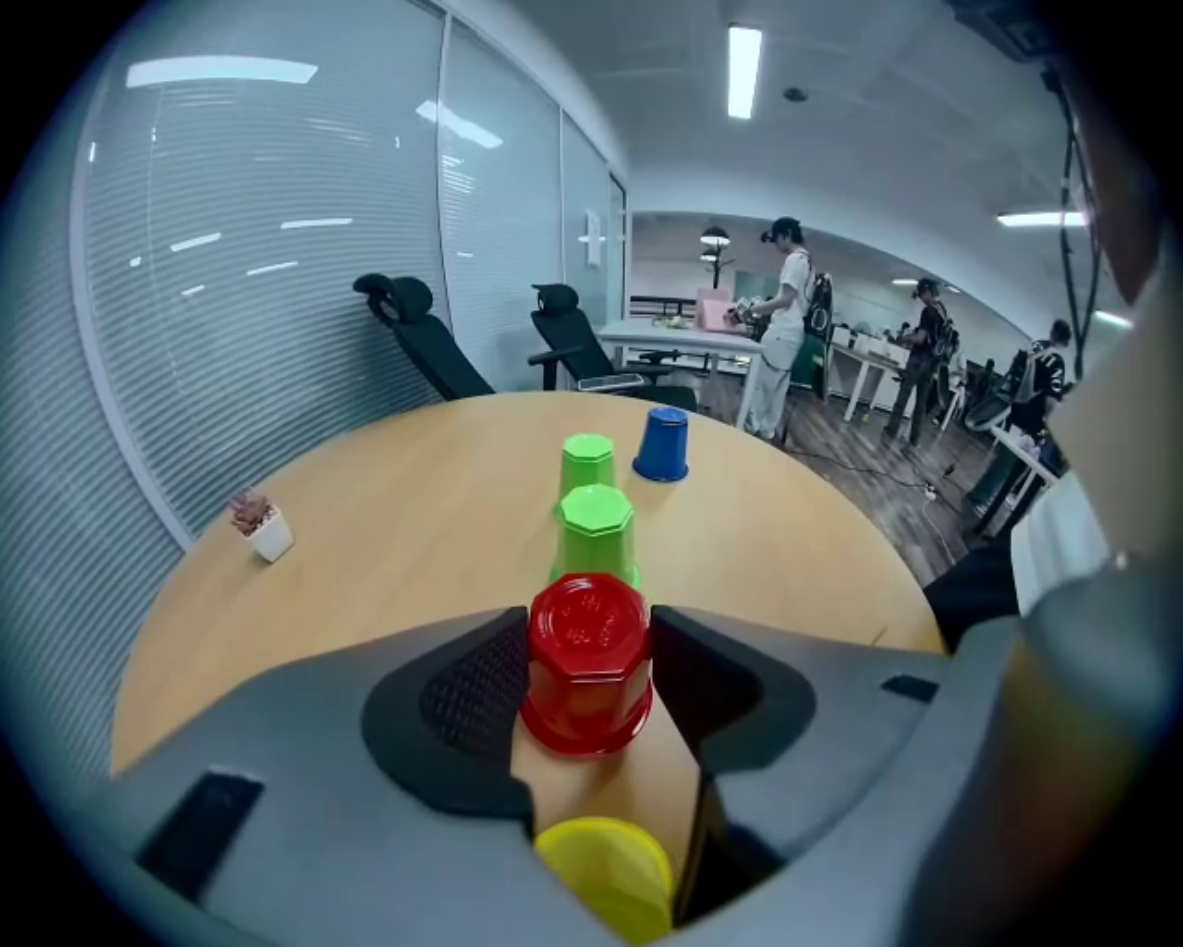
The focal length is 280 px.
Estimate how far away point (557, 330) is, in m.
1.293
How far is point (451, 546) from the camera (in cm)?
25.6
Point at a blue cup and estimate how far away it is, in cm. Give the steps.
Pixel: (664, 446)
Edges: (640, 443), (686, 443)
Apparent size = 686 - 640 = 46 px
True size: about 5.7 cm
Depth = focal length * true size / apparent size = 280 * 5.7 / 46 = 34.7 cm
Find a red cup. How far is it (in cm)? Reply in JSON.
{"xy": [588, 661], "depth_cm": 7.9}
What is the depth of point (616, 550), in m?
0.180
